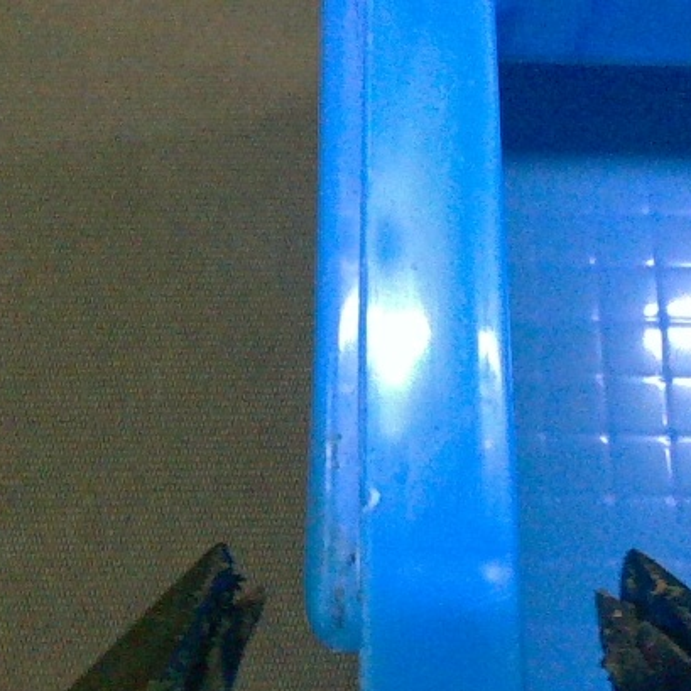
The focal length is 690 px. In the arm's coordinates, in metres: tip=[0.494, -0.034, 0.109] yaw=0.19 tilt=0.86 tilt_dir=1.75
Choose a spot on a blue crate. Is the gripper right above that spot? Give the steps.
Blue crate: at (656, 190)
Going straight down, the gripper lands at: (433, 575)
Offset right in the image ≈ 0.098 m
Offset up in the image ≈ 0.148 m
Image right, in the arm's axes = (cos(yaw), sin(yaw)) = (cos(0.19), sin(0.19)) = (0.982, 0.189)
Image up, in the arm's axes = (-sin(yaw), cos(yaw)) = (-0.189, 0.982)
Move = offset right × image right + offset up × image up = 0.098 × (0.982, 0.189) + 0.148 × (-0.189, 0.982) = (0.068, 0.164) m
Goal = tip + move = (0.494, -0.034) + (0.068, 0.164) = (0.562, 0.130) m
Length of the move = √(0.068² + 0.164²) = 0.178 m
Lined up (within 0.02 m)? 0.178 ≥ 0.02, so no
